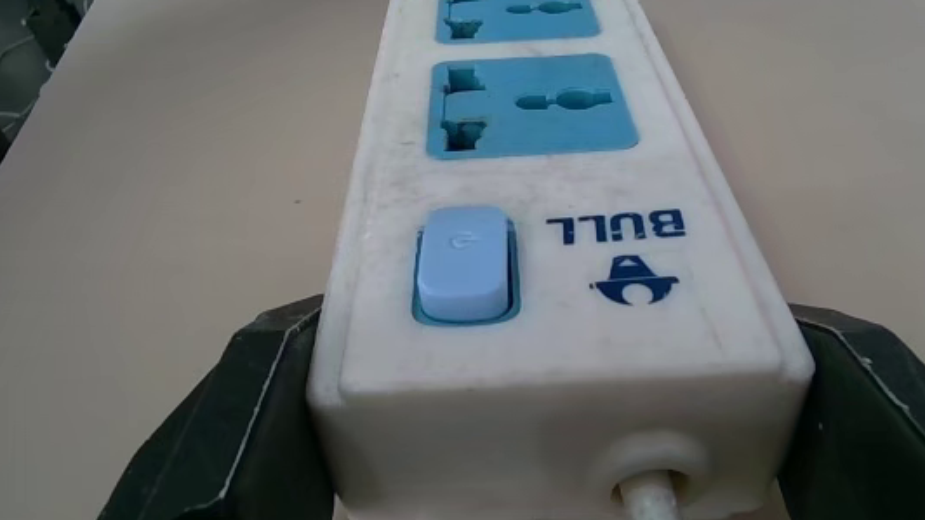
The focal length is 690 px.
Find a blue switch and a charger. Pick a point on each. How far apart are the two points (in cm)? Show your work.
Blue switch: at (461, 286), depth ≈ 7.6 cm
Charger: at (562, 346), depth ≈ 7.3 cm
Difference across the image ≈ 1.3 cm
Depth difference = 7.6 − 7.3 = 0.3 cm
Distance = √(difference across the image² + depth difference²) = √(1.3² + 0.3²) = 1.3 cm
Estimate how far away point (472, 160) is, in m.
0.10
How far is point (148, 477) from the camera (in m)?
0.06
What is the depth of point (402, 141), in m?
0.10
